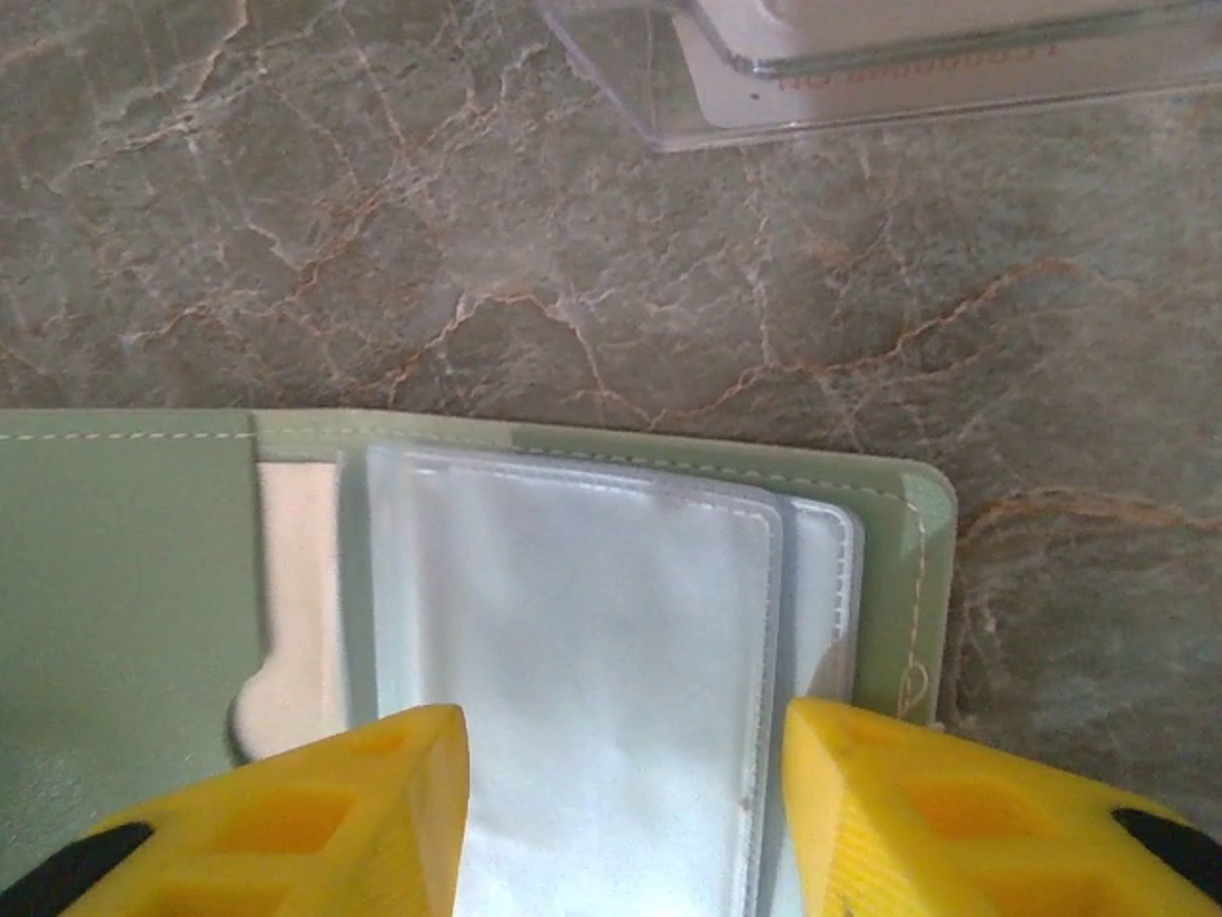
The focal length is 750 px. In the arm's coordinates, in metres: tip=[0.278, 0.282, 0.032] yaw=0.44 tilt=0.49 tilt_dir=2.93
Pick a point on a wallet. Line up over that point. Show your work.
Wallet: at (596, 587)
Spot straight below the gripper: (647, 700)
Offset right in the picture ≈ -0.007 m
Offset up in the picture ≈ 0.015 m
Picture right, in the arm's axes = (cos(yaw), sin(yaw)) = (cos(0.44), sin(0.44)) = (0.905, 0.426)
Picture up, in the arm's axes = (-sin(yaw), cos(yaw)) = (-0.426, 0.905)
Move = offset right × picture right + offset up × picture up = -0.007 × (0.905, 0.426) + 0.015 × (-0.426, 0.905) = (-0.013, 0.011) m
New position = tip + move = (0.278, 0.282) + (-0.013, 0.011) = (0.265, 0.293) m
Length of the move = √((-0.013)² + 0.011²) = 0.017 m
Lined up before moving (within 0.02 m)? 0.017 < 0.02, so yes
